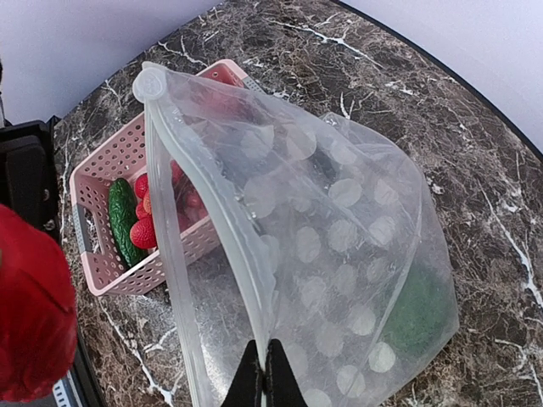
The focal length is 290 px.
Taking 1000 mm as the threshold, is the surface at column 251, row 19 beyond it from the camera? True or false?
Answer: False.
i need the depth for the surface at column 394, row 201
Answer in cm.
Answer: Depth: 32 cm.
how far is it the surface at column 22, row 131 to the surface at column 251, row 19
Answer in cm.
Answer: Roughly 56 cm.
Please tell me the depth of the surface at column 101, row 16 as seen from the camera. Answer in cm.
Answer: It's roughly 51 cm from the lens.
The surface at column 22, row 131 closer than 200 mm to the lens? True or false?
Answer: True.
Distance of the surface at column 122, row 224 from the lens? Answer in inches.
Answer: Maybe 14 in.
